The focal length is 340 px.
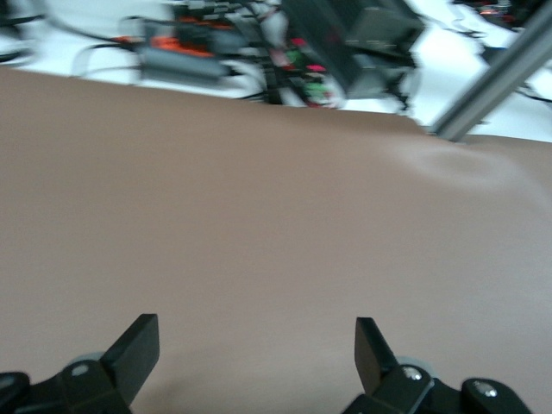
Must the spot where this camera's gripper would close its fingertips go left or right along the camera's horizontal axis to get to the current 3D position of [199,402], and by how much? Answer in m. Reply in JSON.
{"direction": "left", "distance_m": 0.041}

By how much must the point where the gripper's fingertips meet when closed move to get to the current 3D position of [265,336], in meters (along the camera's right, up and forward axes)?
(0.000, -0.034, 0.090)

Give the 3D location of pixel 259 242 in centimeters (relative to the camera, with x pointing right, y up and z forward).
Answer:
(-1.8, -2.9, 30.1)

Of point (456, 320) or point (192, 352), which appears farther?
point (456, 320)

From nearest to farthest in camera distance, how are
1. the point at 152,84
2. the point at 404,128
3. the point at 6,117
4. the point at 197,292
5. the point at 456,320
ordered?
the point at 197,292 < the point at 6,117 < the point at 456,320 < the point at 152,84 < the point at 404,128

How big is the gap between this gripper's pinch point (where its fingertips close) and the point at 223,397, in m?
0.09

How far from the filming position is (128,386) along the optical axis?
0.12 metres

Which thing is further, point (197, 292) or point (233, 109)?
point (233, 109)

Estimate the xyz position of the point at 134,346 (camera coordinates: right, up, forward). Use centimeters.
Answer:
(-5.5, -5.2, 12.6)

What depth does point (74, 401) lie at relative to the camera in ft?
0.28

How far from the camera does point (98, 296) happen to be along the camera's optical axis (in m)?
0.23

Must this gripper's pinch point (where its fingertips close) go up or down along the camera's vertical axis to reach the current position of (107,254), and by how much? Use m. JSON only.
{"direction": "up", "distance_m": 0.030}

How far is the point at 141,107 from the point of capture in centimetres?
33.9

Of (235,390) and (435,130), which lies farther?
(435,130)

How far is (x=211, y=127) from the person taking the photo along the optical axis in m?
0.36

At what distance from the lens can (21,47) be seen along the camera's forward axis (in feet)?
1.04

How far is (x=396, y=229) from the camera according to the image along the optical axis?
1.246 feet

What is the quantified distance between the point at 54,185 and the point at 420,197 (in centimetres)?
40.0

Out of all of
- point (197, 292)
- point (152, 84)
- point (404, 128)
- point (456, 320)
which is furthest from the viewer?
point (404, 128)

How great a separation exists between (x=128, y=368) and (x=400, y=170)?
412mm

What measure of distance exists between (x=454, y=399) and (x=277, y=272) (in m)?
0.20

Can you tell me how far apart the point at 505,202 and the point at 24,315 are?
599 mm

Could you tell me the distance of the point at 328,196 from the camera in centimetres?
36.9

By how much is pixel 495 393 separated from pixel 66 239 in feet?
0.86

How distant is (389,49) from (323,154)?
212mm

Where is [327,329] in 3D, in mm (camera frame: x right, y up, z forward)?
(40, -99, 278)

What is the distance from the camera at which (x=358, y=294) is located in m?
0.31
